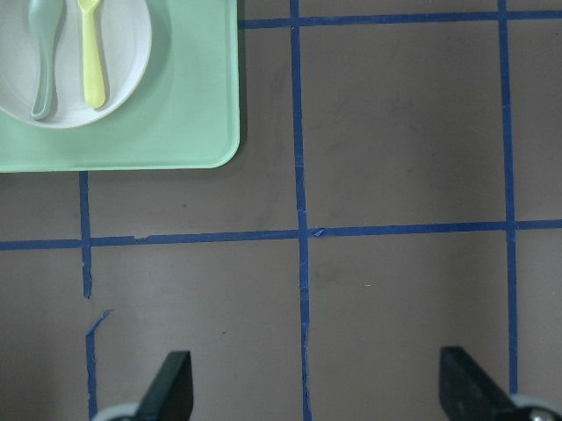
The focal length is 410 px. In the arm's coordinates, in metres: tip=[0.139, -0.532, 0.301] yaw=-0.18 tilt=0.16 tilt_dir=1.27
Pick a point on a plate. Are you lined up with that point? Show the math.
Plate: at (127, 48)
Spot straight below the gripper: (291, 275)
Error right in the picture ≈ -0.176 m
Error up in the picture ≈ 0.258 m
Picture right, in the arm's axes = (cos(yaw), sin(yaw)) = (cos(-0.18), sin(-0.18)) = (0.984, -0.179)
Picture up, in the arm's axes = (-sin(yaw), cos(yaw)) = (0.179, 0.984)
Move = error right × picture right + error up × picture up = -0.176 × (0.984, -0.179) + 0.258 × (0.179, 0.984) = (-0.127, 0.285) m
Target = tip + move = (0.139, -0.532) + (-0.127, 0.285) = (0.012, -0.247) m
Distance to move = √((-0.127)² + 0.285²) = 0.312 m
Lined up (within 0.02 m)? 0.312 ≥ 0.02, so no
